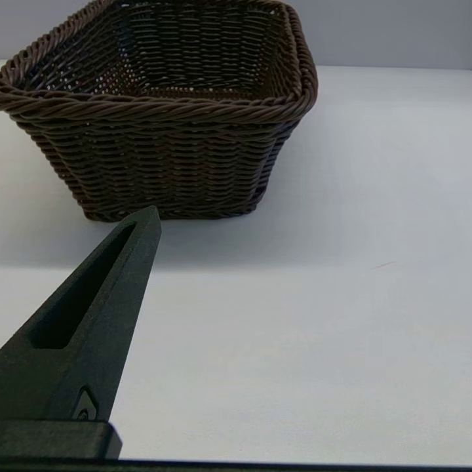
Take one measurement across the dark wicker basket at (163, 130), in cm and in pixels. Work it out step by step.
Actual size ~ 17.6 cm
Edge pixels: (1, 110), (307, 110)
Size in the image = 307 - 1 = 306 px
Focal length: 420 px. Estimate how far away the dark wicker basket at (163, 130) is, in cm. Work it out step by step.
Distance = focal length * actual size / size in the image = 420 * 17.6 / 306 = 24.2 cm
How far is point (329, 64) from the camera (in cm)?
60.6
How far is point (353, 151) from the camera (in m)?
0.424
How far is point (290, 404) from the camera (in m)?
0.213
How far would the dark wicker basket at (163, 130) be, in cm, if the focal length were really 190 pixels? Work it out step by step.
Distance = focal length * actual size / size in the image = 190 * 17.6 / 306 = 10.9 cm
